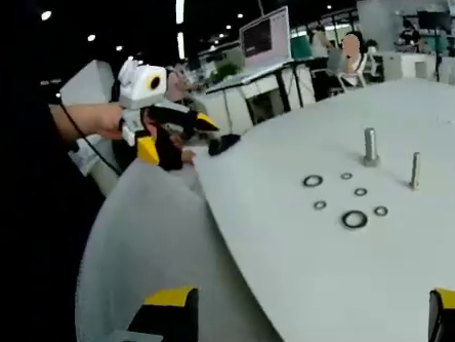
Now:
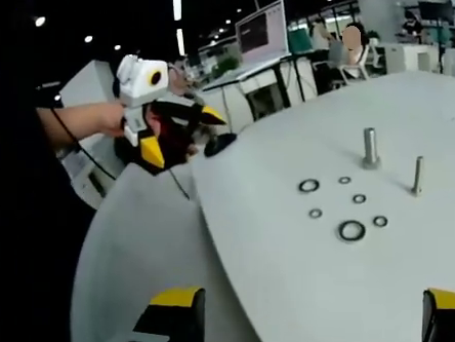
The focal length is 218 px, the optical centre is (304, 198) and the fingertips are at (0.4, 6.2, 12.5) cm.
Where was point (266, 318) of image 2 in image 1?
[276, 301]
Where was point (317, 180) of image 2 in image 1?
[320, 176]
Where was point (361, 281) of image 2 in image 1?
[365, 264]
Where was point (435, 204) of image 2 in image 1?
[431, 199]
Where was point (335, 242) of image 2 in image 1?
[339, 230]
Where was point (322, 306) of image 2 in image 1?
[329, 288]
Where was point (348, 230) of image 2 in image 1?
[351, 219]
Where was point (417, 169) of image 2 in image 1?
[414, 165]
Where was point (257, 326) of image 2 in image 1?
[266, 310]
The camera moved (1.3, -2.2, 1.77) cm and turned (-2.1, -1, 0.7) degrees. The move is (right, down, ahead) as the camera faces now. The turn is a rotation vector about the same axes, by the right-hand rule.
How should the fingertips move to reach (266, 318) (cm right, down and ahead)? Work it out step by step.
Match in image 1: (276, 301)
Lens distortion: too large to triangulate
Depth by eye ≈ 19.8 cm
Right of the camera ≈ -3.9 cm
Down from the camera ≈ 12.4 cm
Offset = (right, down, depth) − fingertips = (-3.9, 12.4, 19.8) − (0.4, 6.2, 12.5) = (-4.3, 6.2, 7.3) cm
Would closing now pinch that exact spot? no
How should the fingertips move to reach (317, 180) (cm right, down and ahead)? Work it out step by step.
Match in image 1: (320, 176)
Lens distortion: small
With the camera's turn undone = (320, 176) rotated by (2.1, 1, -0.7) degrees = (324, 168)
Shift in y = 168 − 180 = -12 px
Pixels from centre = 168 − 198 = -30 px
Depth = (focal length × move down − pixels from centre × move ahead) / shift = (218 × (-2.2) − (-30) × 1.77) / (-12) = (-479.6 − (-53.1)) / (-12) = -426.5 / (-12) = 35.5 cm
Right of the camera = (x − centre x) × depth / focal length = (317 − 304) × 35.5 / 218 = 2.1 cm
Down from the camera = (y − centre y) × depth / focal length = (180 − 198) × 35.5 / 218 = -2.9 cm
Offset = (right, down, depth) − fingertips = (2.1, -2.9, 35.5) − (0.4, 6.2, 12.5) = (1.7, -9.1, 23.0) cm
Would closing now pinch that exact spot? no
